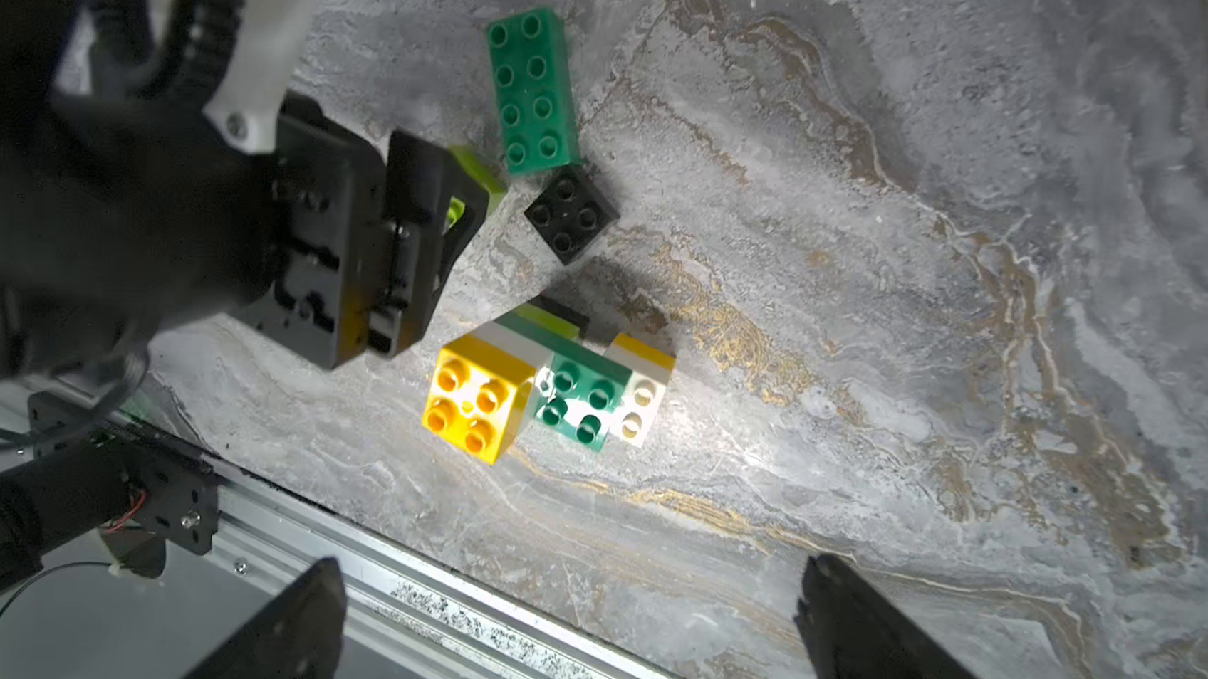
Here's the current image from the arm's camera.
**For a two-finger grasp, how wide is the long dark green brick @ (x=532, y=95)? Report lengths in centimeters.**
3.6 cm

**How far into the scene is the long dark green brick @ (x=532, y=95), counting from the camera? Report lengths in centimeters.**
I'd say 22.1 cm.

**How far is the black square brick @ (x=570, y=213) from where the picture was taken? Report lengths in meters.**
0.226 m.

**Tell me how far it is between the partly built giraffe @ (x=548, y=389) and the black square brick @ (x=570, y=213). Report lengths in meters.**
They're about 0.078 m apart.

